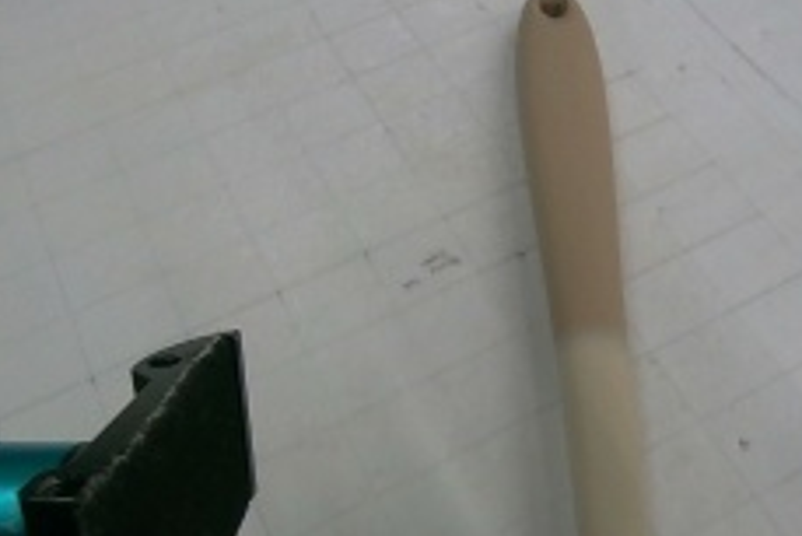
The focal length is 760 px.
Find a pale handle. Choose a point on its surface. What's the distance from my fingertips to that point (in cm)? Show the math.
Where the fingertips would meet: pixel (515, 390), depth ≈ 11.2 cm
Pale handle: pixel (562, 82), depth ≈ 20.6 cm
Ahead = object depth - fingertip depth = 20.6 - 11.2 = 9.4 cm
Right of the fingertips ≈ 2.0 cm
Down from the fingertips ≈ -7.8 cm
Straight-line distance = √(ahead² + right² + down²) = √(9.4² + 2.0² + (-7.8)²) = 12.4 cm
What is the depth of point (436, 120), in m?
0.21
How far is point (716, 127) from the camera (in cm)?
20.9
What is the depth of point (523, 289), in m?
0.19
